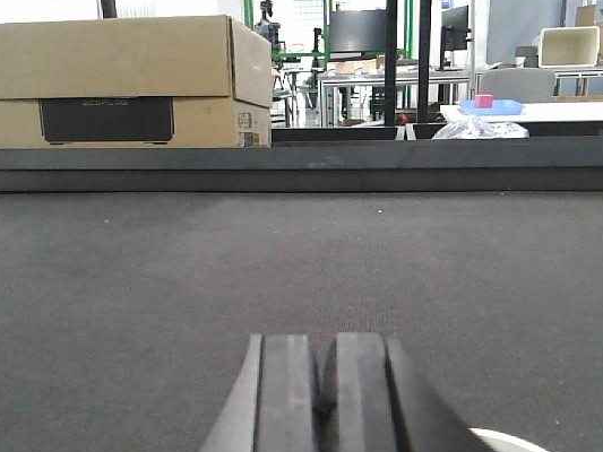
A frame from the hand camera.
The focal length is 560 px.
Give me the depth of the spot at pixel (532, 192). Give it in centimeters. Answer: 86.4 cm
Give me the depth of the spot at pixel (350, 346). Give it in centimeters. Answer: 10.4 cm
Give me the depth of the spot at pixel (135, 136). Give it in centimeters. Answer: 99.1 cm
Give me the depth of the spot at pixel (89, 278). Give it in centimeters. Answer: 63.0 cm
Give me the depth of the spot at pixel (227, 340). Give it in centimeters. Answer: 48.0 cm
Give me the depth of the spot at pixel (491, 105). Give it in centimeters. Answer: 217.6 cm
